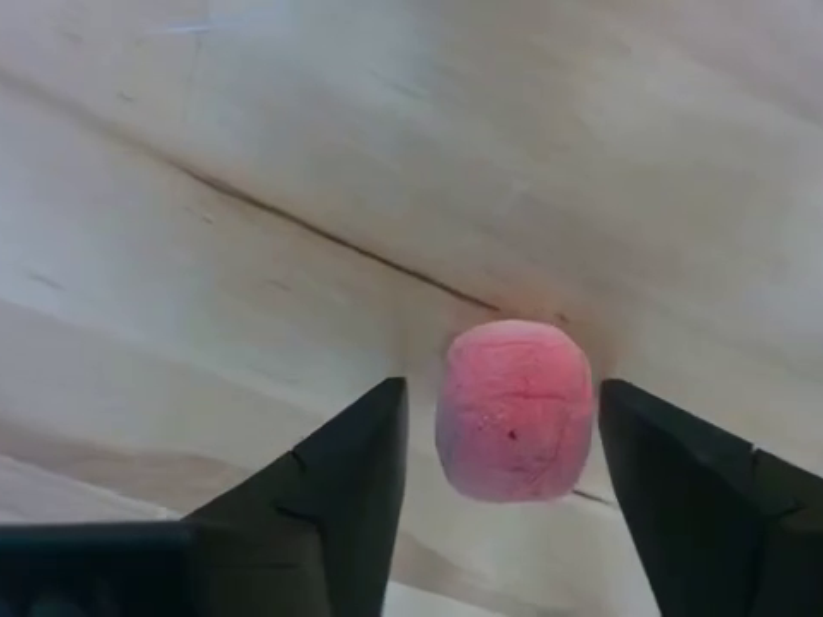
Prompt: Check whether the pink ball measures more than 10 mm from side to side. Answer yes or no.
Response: Yes.

